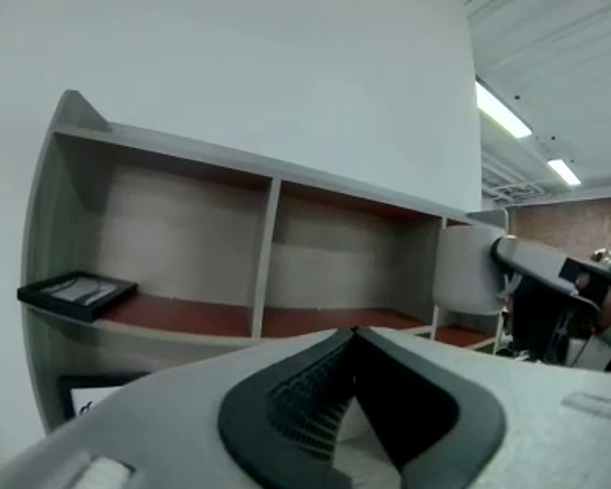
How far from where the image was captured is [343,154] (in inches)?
18.27

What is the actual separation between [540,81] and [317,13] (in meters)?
2.52

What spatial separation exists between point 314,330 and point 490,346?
0.48m

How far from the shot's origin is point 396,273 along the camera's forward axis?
50.3 centimetres

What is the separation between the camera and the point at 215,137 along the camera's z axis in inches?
15.49

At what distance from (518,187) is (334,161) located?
18.334 feet

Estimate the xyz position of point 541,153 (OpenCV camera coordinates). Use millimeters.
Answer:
(3494, -1312, 2229)

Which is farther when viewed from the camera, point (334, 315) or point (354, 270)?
point (354, 270)

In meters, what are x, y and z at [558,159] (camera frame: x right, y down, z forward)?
(3.284, -1.052, 1.832)

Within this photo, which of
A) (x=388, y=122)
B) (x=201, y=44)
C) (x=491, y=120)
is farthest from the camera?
(x=491, y=120)

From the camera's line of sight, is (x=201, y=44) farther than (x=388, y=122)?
No

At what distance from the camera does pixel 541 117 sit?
165.1cm

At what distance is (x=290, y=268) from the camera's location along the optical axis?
1.459ft

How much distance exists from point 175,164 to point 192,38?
0.30 metres

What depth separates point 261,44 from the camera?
39.9cm

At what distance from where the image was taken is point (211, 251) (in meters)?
0.40

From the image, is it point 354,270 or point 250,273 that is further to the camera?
point 354,270

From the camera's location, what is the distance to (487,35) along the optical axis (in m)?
1.04

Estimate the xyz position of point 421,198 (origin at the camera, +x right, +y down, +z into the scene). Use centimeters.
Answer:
(28.6, -11.2, 52.6)

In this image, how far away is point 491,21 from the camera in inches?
35.49

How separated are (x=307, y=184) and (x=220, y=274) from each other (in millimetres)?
218

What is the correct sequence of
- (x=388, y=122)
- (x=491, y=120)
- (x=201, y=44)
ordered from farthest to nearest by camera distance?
(x=491, y=120), (x=388, y=122), (x=201, y=44)

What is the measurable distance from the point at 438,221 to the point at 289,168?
0.977 feet
